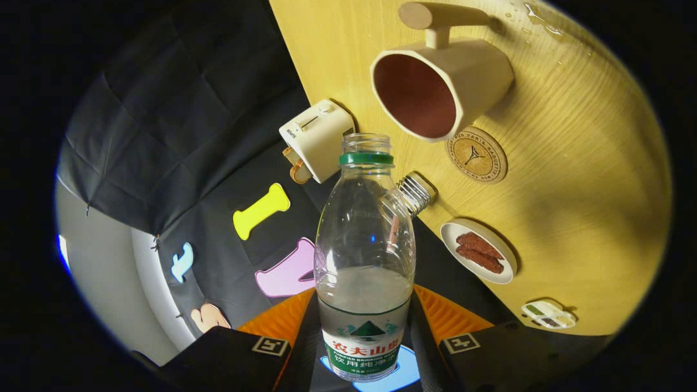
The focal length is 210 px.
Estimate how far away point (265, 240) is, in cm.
75.6
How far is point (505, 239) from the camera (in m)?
0.332
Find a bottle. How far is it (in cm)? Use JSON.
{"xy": [365, 250], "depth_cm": 10.2}
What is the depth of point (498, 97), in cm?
13.0
